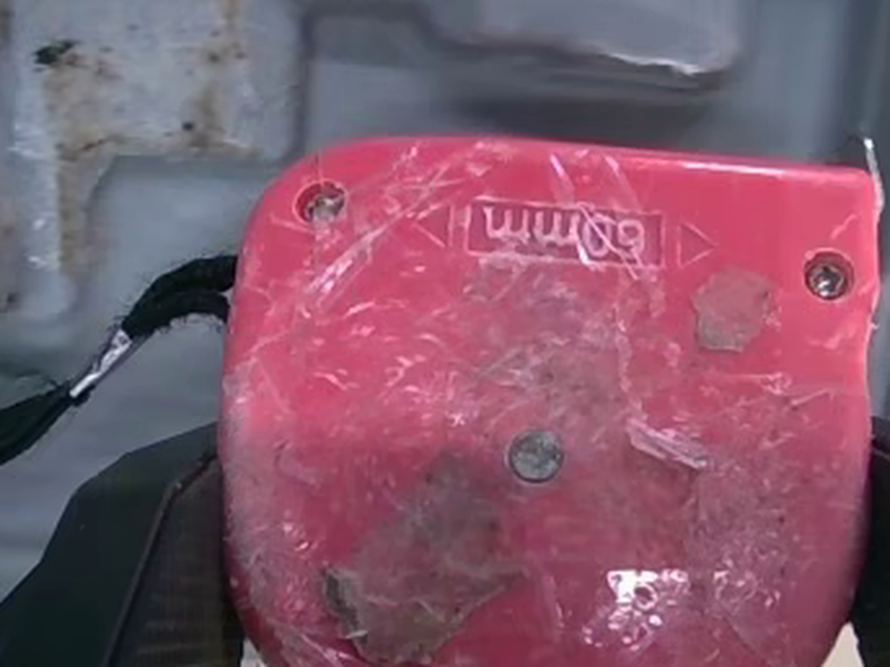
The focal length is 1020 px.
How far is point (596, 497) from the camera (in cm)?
8.4
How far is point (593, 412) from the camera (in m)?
0.086
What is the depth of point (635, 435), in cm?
8.6
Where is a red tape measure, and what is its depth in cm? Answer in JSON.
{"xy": [549, 508], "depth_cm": 8.4}
